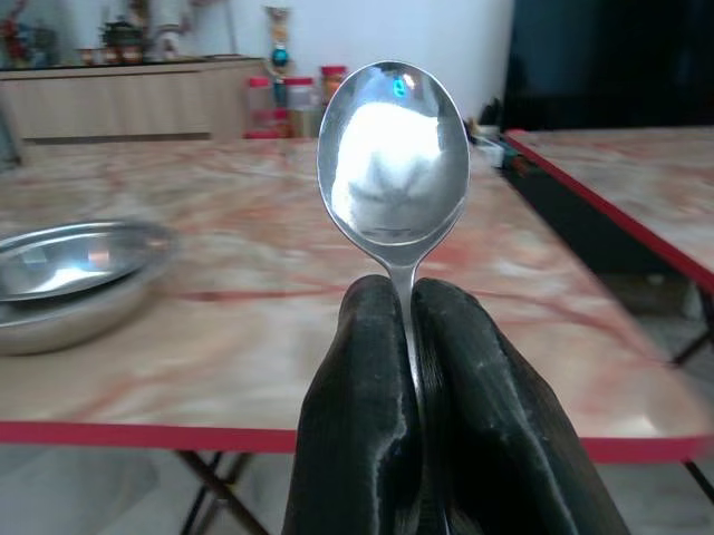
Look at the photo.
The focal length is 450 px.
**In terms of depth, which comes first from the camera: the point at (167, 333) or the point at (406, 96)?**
point at (406, 96)

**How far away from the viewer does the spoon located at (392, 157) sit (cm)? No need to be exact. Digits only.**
12

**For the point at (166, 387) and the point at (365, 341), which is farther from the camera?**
point at (166, 387)

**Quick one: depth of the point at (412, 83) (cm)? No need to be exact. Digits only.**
12

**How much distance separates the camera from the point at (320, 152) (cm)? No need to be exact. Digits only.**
12

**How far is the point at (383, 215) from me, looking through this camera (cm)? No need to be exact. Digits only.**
12

